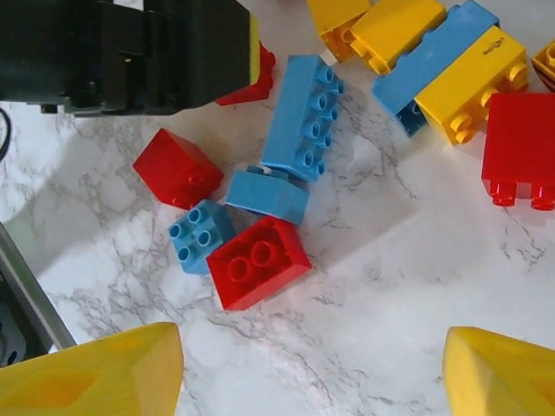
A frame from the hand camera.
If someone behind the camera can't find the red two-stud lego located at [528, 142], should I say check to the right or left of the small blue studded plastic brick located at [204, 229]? right
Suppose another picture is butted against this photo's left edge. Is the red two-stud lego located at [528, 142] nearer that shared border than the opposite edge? no
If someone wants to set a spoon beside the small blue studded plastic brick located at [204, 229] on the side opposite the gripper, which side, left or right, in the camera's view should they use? left
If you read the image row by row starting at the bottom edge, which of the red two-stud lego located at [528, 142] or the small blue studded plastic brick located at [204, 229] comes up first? the small blue studded plastic brick
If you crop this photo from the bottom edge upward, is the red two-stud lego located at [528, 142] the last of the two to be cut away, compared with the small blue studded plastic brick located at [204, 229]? yes
